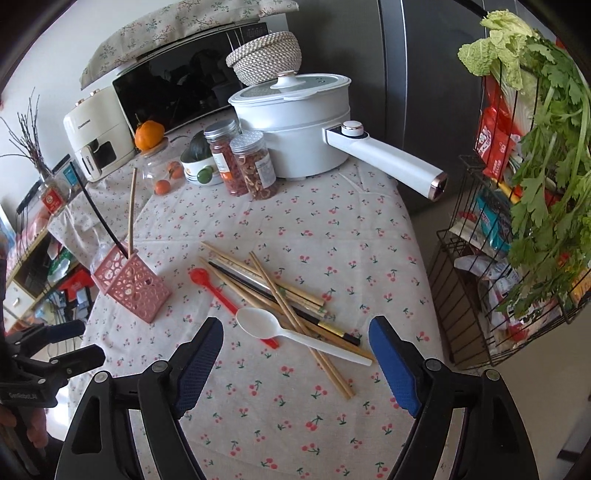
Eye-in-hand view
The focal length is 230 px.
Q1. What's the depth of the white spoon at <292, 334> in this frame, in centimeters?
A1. Close to 23.7cm.

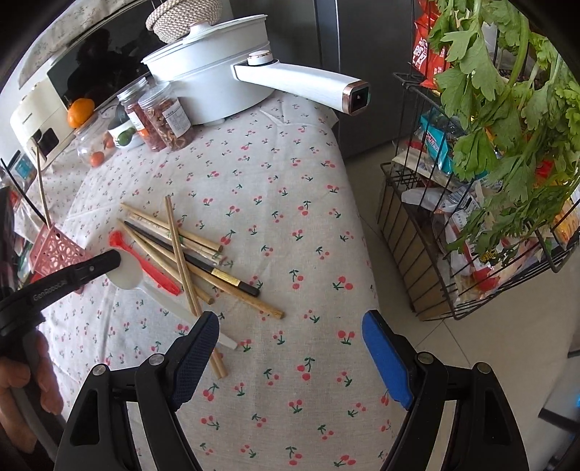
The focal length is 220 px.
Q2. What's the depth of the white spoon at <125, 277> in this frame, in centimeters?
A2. Close to 17.4cm.

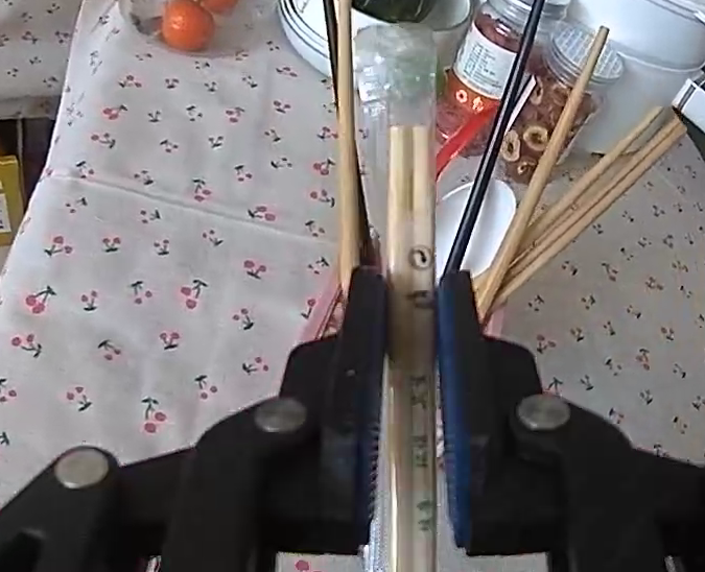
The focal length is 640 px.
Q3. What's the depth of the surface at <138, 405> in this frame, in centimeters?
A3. Close to 30.7cm.

